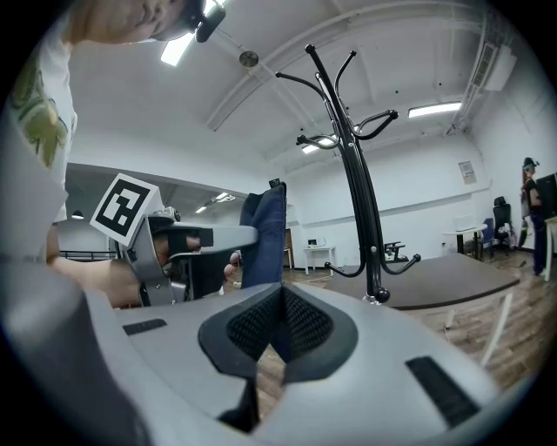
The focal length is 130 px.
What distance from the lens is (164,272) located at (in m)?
0.089

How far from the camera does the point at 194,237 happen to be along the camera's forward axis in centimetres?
11.8

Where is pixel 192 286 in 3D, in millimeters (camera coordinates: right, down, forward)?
(-106, 80, 132)

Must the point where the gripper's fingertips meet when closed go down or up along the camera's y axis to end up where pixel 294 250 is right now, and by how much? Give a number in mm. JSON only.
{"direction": "down", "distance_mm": 885}

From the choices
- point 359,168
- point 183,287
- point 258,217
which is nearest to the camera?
point 183,287

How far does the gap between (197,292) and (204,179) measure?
2458mm

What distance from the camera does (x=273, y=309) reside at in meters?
0.092

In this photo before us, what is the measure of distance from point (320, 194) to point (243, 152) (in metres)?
2.354

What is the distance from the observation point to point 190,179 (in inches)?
74.73

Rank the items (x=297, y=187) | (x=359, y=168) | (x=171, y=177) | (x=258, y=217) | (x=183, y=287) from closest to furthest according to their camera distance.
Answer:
(x=183, y=287), (x=258, y=217), (x=359, y=168), (x=171, y=177), (x=297, y=187)

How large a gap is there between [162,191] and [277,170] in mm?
4334

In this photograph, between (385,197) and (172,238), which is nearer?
(172,238)

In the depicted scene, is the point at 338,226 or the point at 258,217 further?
the point at 338,226

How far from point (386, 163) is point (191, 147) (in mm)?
4183

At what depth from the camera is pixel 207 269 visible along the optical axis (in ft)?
0.474

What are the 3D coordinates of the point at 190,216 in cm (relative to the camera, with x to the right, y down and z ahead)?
(-386.0, -16.8, 497.0)

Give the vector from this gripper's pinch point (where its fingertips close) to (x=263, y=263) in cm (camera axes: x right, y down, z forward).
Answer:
(-1.3, -0.4, 3.7)

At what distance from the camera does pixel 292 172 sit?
3.849 meters

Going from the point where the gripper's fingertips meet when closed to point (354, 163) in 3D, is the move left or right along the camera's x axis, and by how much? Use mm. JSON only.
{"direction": "right", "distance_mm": 179}

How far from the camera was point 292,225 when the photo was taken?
4044 millimetres

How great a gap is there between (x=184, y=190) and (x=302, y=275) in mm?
4893

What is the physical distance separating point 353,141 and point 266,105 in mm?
2488

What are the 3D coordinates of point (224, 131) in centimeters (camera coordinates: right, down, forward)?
(-117.0, -185.0, 229.5)

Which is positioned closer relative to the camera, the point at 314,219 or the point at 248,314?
the point at 248,314

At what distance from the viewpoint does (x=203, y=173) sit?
2.071 meters

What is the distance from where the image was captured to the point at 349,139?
0.886ft

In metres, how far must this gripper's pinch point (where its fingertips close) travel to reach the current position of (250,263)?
0.055
